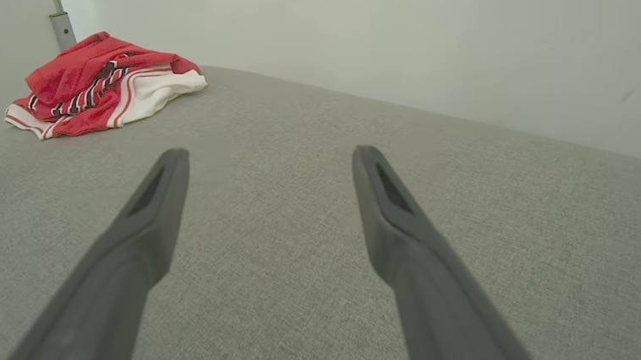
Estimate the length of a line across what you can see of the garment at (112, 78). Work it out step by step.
Physical span ≈ 22.1 cm
Opposite edges: (5, 117), (177, 55)
Span in pixels = √((177 − 5)² + (117 − 55)²) = 183 px
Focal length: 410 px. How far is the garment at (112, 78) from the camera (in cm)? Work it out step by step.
Distance = focal length × physical span / span in pixels = 410 × 22.1 / 183 = 49.5 cm
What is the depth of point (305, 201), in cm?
28.5
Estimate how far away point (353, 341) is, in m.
0.193
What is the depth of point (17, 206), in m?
0.329
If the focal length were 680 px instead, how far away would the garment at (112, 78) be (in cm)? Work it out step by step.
Distance = focal length × physical span / span in pixels = 680 × 22.1 / 183 = 82.1 cm
